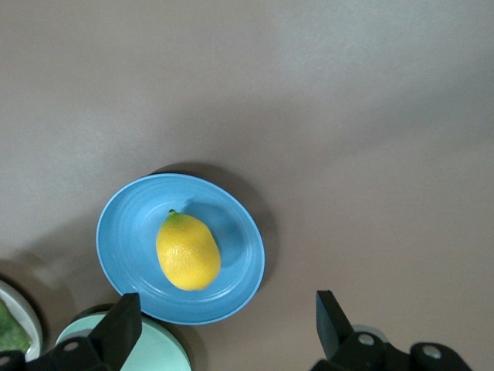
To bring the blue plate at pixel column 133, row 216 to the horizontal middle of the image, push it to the right.
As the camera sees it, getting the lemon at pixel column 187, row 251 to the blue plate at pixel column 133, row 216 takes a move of 8 centimetres left, 3 centimetres up and 5 centimetres forward.
